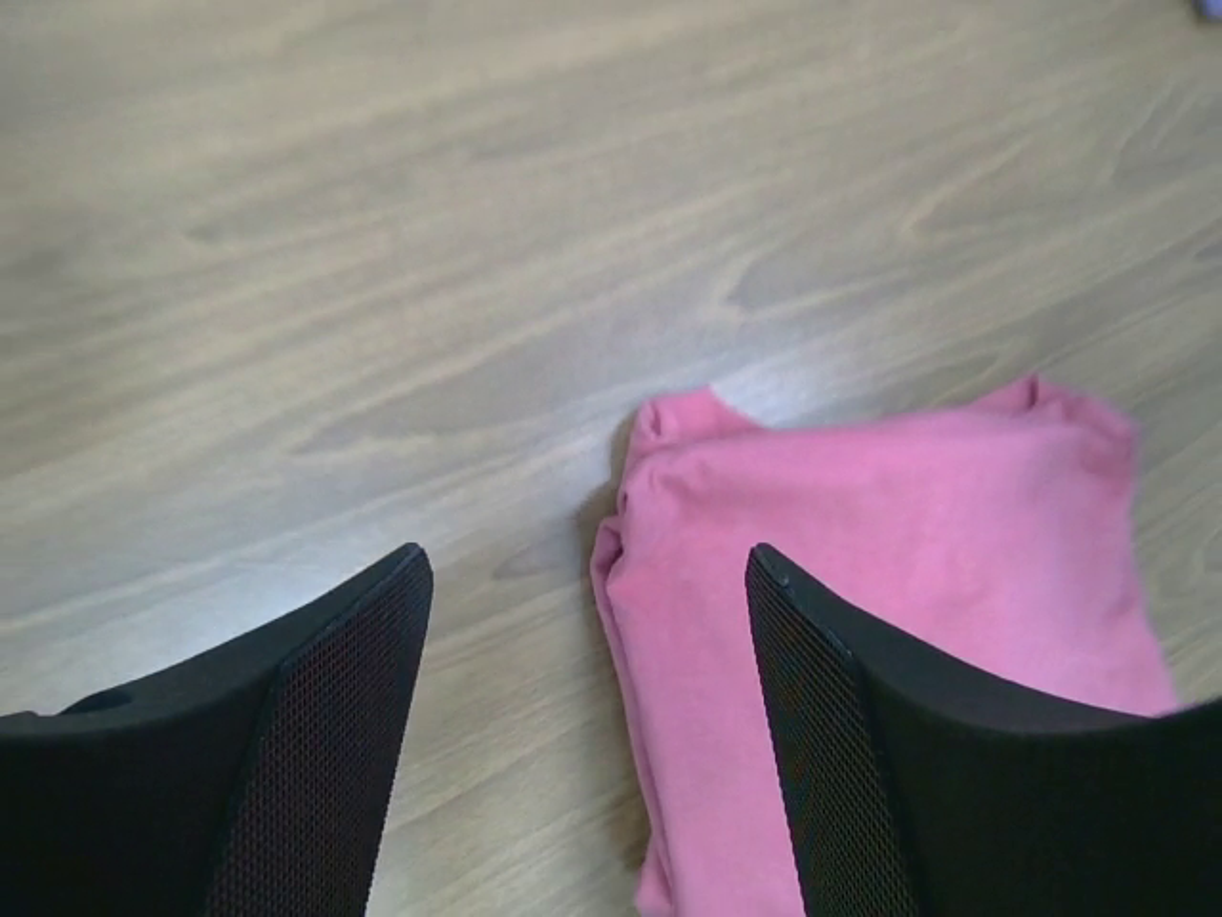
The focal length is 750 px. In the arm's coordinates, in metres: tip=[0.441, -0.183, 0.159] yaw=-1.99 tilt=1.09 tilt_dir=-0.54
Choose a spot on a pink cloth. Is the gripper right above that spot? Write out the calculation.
Pink cloth: at (969, 524)
Spot straight below the gripper: (515, 582)
Gap right in the image ≈ 0.190 m
Gap up in the image ≈ 0.023 m
Image right, in the arm's axes = (cos(yaw), sin(yaw)) = (cos(-1.99), sin(-1.99)) = (-0.407, -0.913)
Image up, in the arm's axes = (-sin(yaw), cos(yaw)) = (0.913, -0.407)
Move = gap right · image right + gap up · image up = 0.190 · (-0.407, -0.913) + 0.023 · (0.913, -0.407) = (-0.056, -0.183) m
Target = tip + move = (0.441, -0.183) + (-0.056, -0.183) = (0.385, -0.366) m
Distance to move = √((-0.056)² + (-0.183)²) = 0.191 m
Lined up (within 0.02 m)? 0.191 ≥ 0.02, so no
